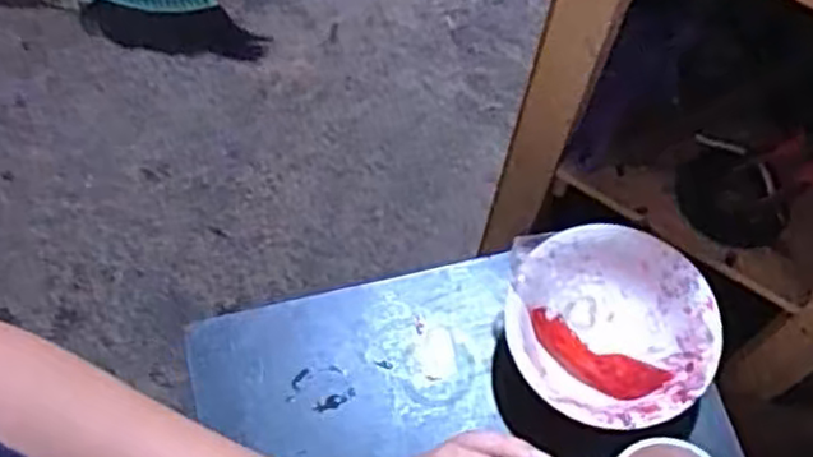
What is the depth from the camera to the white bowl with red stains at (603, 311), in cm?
70.6
